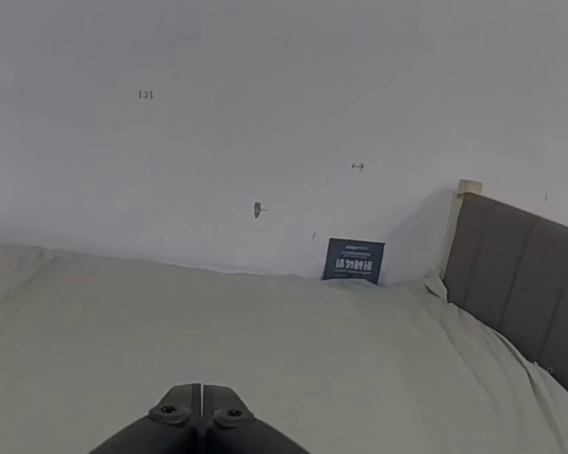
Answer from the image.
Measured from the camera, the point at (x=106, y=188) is 1.08 metres away.
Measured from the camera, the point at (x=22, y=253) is 0.95 metres away.
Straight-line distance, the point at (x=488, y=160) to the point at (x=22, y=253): 1.42 metres.
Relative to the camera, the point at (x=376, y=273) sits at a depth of 1.28 metres.
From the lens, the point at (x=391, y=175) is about 1.22 metres away.
